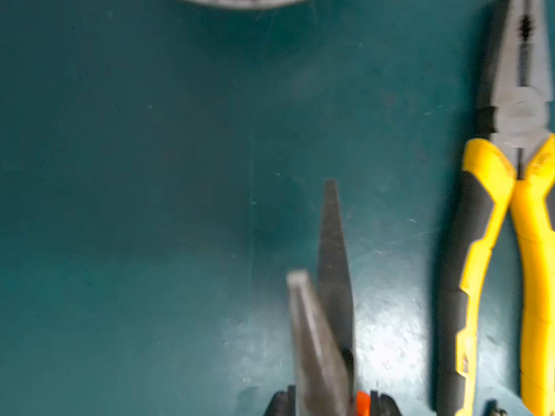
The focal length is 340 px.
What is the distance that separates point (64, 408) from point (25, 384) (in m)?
0.018

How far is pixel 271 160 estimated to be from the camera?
0.136 meters

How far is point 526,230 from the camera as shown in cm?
12.3

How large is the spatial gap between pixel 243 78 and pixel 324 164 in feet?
0.139

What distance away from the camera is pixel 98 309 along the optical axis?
0.492 ft

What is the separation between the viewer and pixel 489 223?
4.68 inches

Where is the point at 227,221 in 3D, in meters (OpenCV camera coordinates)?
(-0.019, 0.005, 0.141)

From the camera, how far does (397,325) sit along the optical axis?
14.4cm

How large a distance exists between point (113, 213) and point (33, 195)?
0.028m

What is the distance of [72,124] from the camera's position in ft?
0.456

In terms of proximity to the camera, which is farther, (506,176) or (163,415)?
(163,415)

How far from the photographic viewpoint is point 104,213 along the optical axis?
144 millimetres

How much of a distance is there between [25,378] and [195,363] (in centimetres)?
6.8

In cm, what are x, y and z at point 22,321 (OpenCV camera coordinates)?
(-9.9, 4.3, 15.2)

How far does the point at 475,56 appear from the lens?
126 millimetres

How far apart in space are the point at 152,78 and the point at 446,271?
133 millimetres

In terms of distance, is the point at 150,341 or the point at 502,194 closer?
the point at 502,194

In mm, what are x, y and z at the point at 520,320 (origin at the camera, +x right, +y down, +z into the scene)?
(116, 50, 141)

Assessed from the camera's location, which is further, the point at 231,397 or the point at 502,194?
the point at 231,397

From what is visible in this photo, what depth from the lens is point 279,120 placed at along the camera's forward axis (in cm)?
13.4

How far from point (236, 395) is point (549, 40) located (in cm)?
19.4
